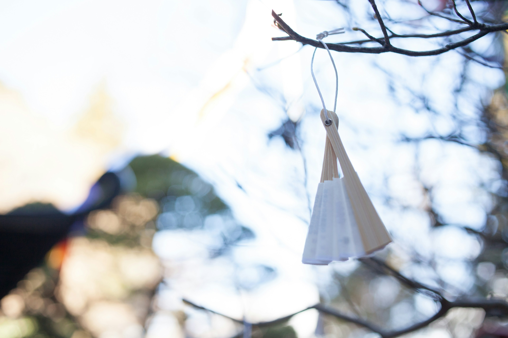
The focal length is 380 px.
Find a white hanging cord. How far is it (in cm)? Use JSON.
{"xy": [337, 74], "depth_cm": 23.2}
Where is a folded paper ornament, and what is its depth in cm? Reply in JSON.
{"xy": [341, 210], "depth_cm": 20.6}
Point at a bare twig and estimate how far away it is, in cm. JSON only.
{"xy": [370, 36], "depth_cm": 23.1}
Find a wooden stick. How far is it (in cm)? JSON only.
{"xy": [356, 193], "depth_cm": 20.6}
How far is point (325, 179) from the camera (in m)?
0.228
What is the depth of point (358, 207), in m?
0.201
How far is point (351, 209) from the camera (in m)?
0.203
